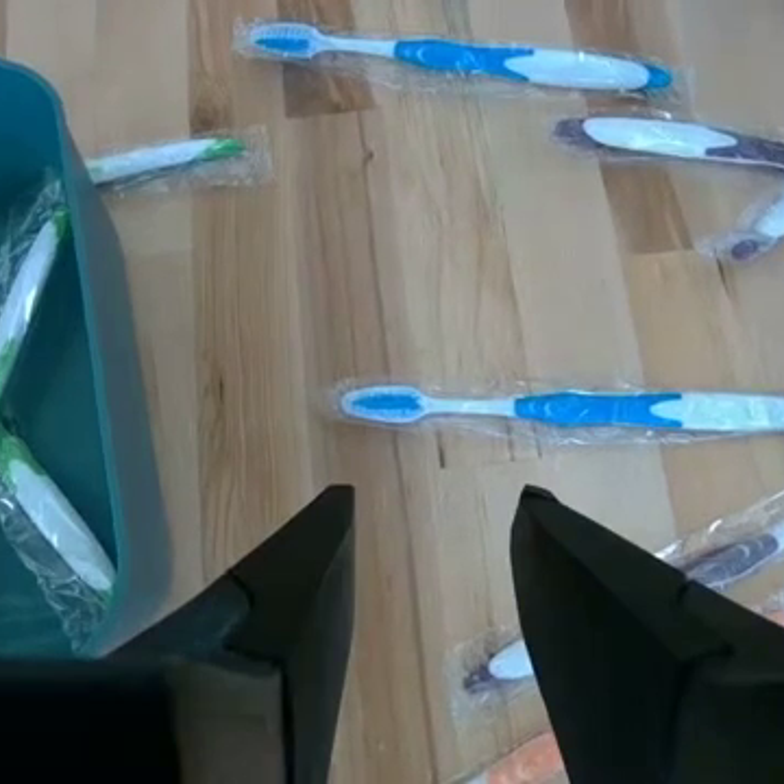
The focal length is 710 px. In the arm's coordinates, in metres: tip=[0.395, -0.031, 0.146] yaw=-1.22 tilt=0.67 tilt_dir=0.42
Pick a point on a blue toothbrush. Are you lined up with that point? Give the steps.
Blue toothbrush: pixel (277, 40)
Spot straight below the gripper: (422, 573)
Offset right in the picture: about -0.061 m
Offset up in the picture: about 0.233 m
Picture right, in the arm's axes = (cos(yaw), sin(yaw)) = (cos(-1.22), sin(-1.22)) = (0.344, -0.939)
Picture up, in the arm's axes = (-sin(yaw), cos(yaw)) = (0.939, 0.344)
Move = offset right * picture right + offset up * picture up = -0.061 * (0.344, -0.939) + 0.233 * (0.939, 0.344) = (0.198, 0.137) m
New position = tip + move = (0.395, -0.031) + (0.198, 0.137) = (0.593, 0.106) m
Length of the move = sqrt(0.198^2 + 0.137^2) = 0.241 m
Lined up (within 0.02 m)? 0.241 >= 0.02, so no
